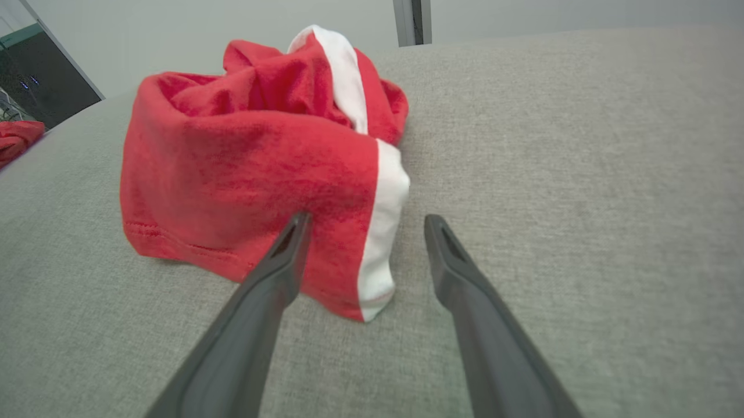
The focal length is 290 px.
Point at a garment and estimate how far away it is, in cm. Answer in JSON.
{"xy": [259, 144], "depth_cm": 9.9}
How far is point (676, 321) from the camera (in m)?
0.092
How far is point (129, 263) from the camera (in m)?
0.157
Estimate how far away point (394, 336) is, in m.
0.106
